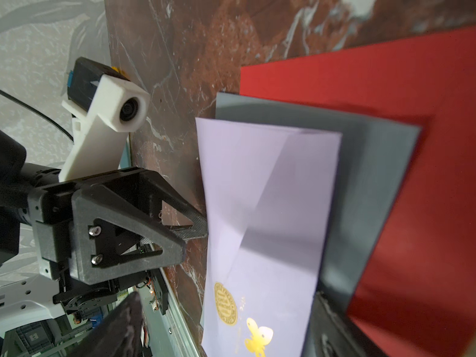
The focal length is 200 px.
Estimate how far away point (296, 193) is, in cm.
9.3
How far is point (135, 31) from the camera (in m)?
0.27
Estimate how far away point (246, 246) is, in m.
0.13
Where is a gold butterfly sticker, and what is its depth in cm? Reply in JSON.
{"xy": [262, 333], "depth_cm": 13.2}
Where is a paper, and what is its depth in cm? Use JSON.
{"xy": [268, 169], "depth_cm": 10.4}
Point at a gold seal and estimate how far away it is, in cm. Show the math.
Position in the image: (224, 299)
Edge pixels: (221, 284), (230, 325)
Span in pixels = sqrt((230 - 221)^2 + (325 - 284)^2) = 42 px
Physical span ≈ 3.2 cm
Distance from the camera = focal length * physical span / span in pixels = 200 * 3.2 / 42 = 15.2 cm
